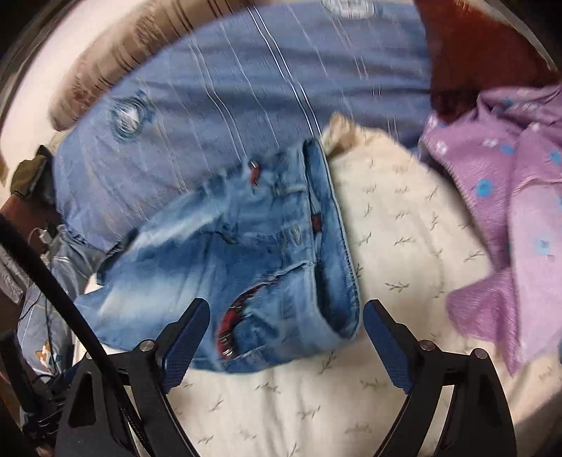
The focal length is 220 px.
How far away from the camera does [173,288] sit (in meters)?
0.289

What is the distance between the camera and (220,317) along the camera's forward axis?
21.8 centimetres

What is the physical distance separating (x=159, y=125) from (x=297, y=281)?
1.510 ft

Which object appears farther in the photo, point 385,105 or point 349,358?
point 385,105

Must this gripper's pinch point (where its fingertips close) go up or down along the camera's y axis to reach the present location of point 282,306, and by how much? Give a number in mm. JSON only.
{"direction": "down", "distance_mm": 22}

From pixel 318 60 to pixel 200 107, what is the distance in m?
0.258

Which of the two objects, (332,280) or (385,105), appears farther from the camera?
(385,105)

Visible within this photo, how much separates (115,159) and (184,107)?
0.246 meters

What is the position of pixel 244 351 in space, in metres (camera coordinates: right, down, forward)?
(-0.037, 0.104, 0.180)

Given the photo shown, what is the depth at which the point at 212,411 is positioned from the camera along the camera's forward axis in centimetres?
17.0

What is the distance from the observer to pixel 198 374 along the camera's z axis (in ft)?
0.662

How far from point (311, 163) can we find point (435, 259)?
0.239m

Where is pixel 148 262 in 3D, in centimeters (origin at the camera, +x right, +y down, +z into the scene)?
(-24.9, 4.1, 33.8)

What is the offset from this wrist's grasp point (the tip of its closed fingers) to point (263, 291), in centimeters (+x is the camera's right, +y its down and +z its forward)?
(-2.2, 1.6, 8.4)

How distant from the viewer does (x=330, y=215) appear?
0.259 metres

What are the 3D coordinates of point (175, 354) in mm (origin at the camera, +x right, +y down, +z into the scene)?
(-44, 47, 70)

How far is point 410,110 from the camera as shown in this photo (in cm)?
33.4

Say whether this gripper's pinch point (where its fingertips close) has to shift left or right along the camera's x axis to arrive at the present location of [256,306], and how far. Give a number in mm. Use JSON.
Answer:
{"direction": "left", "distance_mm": 28}

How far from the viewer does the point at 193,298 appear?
270 mm

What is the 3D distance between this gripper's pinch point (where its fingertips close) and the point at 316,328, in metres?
0.047

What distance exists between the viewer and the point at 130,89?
33.3 centimetres

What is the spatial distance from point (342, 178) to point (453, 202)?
0.183 metres

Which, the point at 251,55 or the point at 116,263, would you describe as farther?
the point at 116,263

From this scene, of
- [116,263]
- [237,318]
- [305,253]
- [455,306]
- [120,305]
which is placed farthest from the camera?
[116,263]

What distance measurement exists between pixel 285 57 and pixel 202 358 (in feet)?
1.681

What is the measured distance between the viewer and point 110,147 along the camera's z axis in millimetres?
396

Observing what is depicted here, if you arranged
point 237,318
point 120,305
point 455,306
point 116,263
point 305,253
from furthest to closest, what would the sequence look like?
point 116,263, point 120,305, point 305,253, point 237,318, point 455,306
